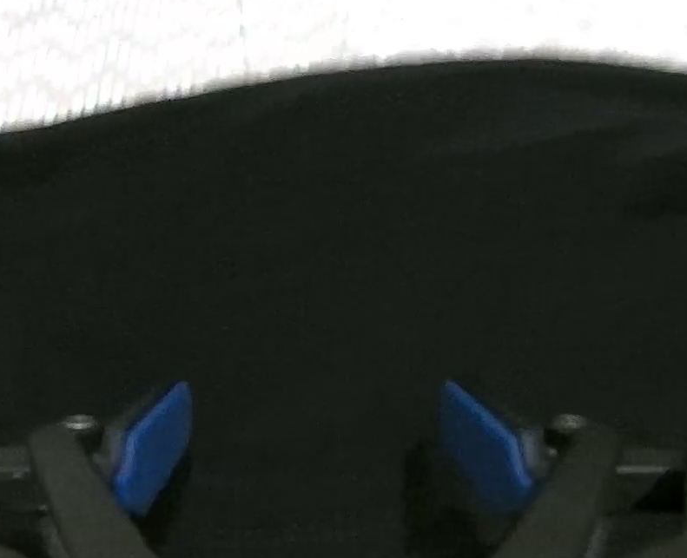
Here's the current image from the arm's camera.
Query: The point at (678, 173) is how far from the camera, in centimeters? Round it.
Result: 24
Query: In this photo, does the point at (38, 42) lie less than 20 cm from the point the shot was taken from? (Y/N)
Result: N
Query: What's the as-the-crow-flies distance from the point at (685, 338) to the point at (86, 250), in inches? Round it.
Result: 8
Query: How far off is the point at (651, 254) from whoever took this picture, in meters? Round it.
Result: 0.22
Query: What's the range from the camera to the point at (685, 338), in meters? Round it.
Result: 0.20
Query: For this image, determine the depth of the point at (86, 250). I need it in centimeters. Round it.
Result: 21
